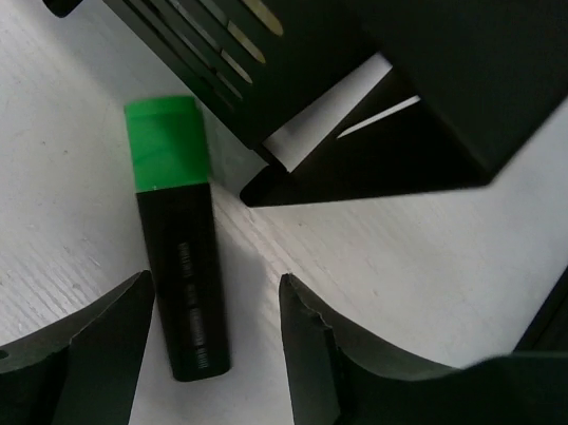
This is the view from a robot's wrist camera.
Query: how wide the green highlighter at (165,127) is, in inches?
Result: 1.0 in, roughly.
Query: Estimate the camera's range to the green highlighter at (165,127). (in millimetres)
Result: Roughly 151 mm.
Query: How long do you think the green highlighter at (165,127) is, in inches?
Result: I make the green highlighter at (165,127) about 4.2 in.
